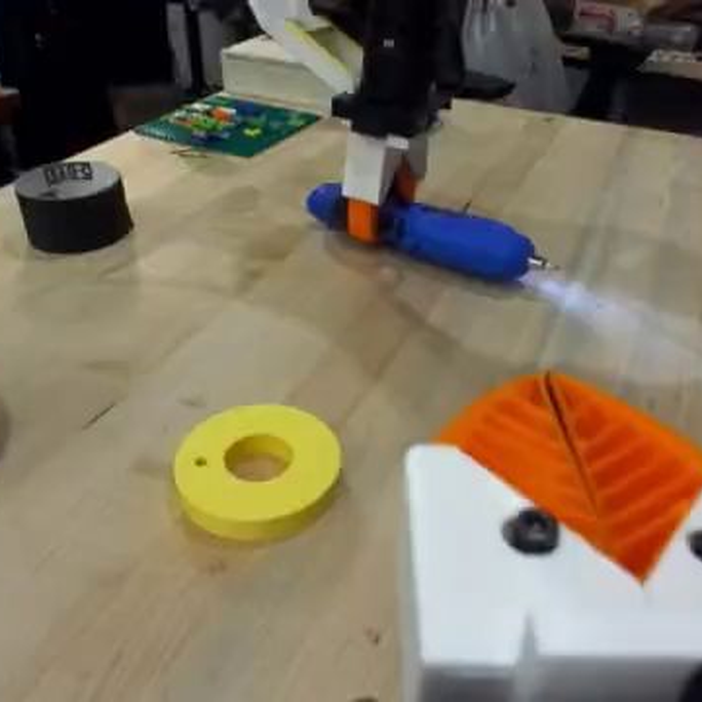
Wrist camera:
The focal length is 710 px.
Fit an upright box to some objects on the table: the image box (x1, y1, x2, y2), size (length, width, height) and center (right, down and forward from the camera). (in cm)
1. yellow ring: [174, 406, 341, 540], [8.5, 8.3, 1.6], [-5.0, 6.6, 38.1] cm

